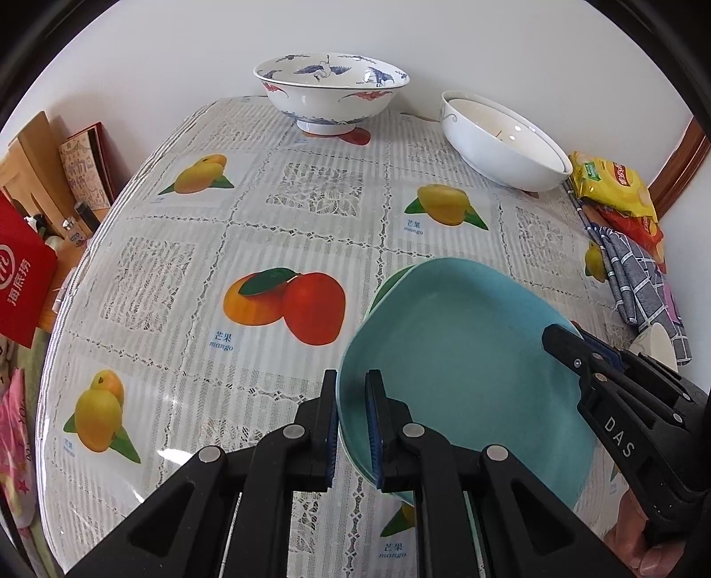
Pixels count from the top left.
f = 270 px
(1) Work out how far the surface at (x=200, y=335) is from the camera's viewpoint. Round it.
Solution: Roughly 0.16 meters
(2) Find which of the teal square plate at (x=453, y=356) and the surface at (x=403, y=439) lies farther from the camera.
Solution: The teal square plate at (x=453, y=356)
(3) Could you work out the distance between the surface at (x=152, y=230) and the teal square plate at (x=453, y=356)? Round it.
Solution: Roughly 0.26 meters
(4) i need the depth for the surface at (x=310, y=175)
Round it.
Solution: Roughly 0.24 meters
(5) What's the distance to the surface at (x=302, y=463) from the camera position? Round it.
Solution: Roughly 0.07 meters
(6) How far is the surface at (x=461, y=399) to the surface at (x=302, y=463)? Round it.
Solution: Roughly 0.11 meters
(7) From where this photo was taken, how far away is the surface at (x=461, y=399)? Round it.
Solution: Roughly 0.14 meters
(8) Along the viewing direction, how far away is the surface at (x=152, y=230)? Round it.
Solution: Roughly 0.19 meters
